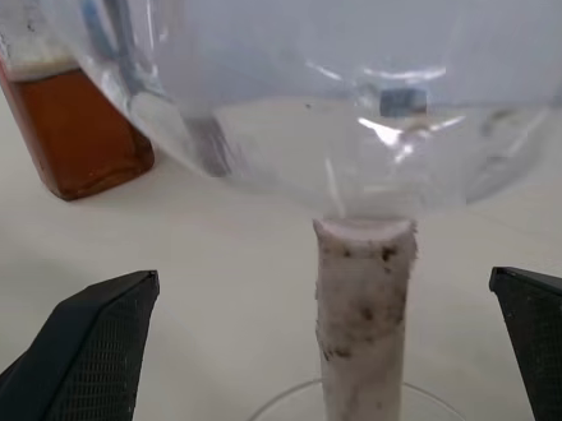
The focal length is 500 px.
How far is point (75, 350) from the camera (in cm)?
6.5
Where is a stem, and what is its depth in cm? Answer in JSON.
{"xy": [365, 254], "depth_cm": 7.6}
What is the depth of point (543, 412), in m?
0.083
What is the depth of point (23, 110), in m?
0.235
